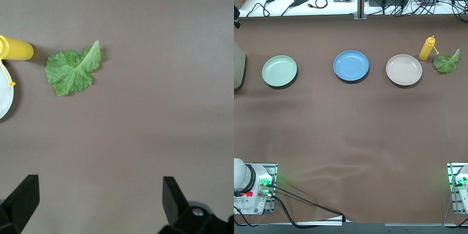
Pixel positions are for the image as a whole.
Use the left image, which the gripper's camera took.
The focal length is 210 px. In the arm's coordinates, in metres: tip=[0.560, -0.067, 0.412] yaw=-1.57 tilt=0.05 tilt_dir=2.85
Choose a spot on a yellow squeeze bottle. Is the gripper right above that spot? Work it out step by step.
Yellow squeeze bottle: at (9, 47)
Spot straight below the gripper: (113, 102)
Gap right in the picture ≈ -0.203 m
Gap up in the picture ≈ 0.131 m
Picture right, in the arm's axes = (cos(yaw), sin(yaw)) = (cos(-1.57), sin(-1.57)) = (0.001, -1.000)
Picture up, in the arm's axes = (-sin(yaw), cos(yaw)) = (1.000, 0.001)
Move = gap right * picture right + gap up * picture up = -0.203 * (0.001, -1.000) + 0.131 * (1.000, 0.001) = (0.131, 0.203) m
Target = tip + move = (0.560, -0.067) + (0.131, 0.203) = (0.691, 0.136) m
Distance to move = sqrt(0.131^2 + 0.203^2) = 0.242 m
Lined up (within 0.02 m)? 0.242 >= 0.02, so no
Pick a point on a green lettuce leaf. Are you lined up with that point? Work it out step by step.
Green lettuce leaf: at (73, 70)
Spot straight below the gripper: (113, 102)
Gap right in the picture ≈ -0.100 m
Gap up in the picture ≈ 0.086 m
Picture right, in the arm's axes = (cos(yaw), sin(yaw)) = (cos(-1.57), sin(-1.57)) = (0.001, -1.000)
Picture up, in the arm's axes = (-sin(yaw), cos(yaw)) = (1.000, 0.001)
Move = gap right * picture right + gap up * picture up = -0.100 * (0.001, -1.000) + 0.086 * (1.000, 0.001) = (0.086, 0.100) m
Target = tip + move = (0.560, -0.067) + (0.086, 0.100) = (0.646, 0.033) m
Distance to move = sqrt(0.086^2 + 0.100^2) = 0.132 m
Lined up (within 0.02 m)? 0.132 >= 0.02, so no
